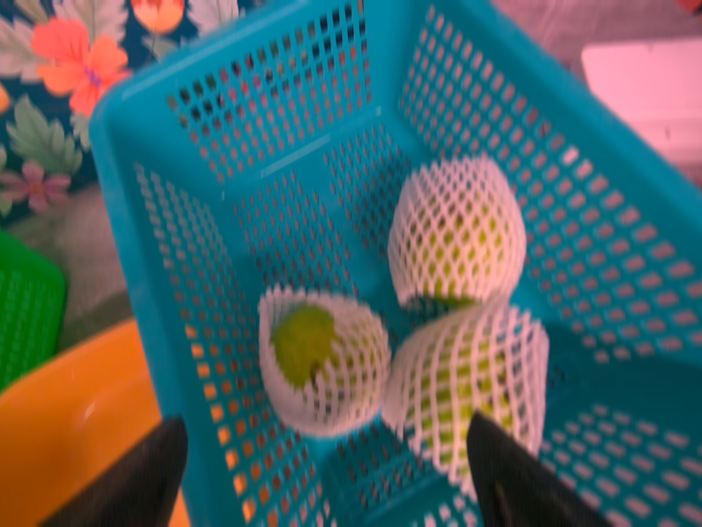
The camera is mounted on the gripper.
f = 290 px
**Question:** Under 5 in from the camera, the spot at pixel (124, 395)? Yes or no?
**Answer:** No.

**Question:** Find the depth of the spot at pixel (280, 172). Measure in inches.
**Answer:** 11.1 in.

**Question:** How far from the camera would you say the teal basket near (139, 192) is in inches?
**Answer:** 7.0 in.

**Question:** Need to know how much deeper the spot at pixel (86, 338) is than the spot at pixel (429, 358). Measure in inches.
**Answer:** 3.3 in.

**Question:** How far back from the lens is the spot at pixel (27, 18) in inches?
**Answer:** 8.0 in.

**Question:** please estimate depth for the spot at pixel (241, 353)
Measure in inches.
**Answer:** 7.4 in.

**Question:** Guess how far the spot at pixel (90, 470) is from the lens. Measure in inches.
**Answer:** 8.2 in.

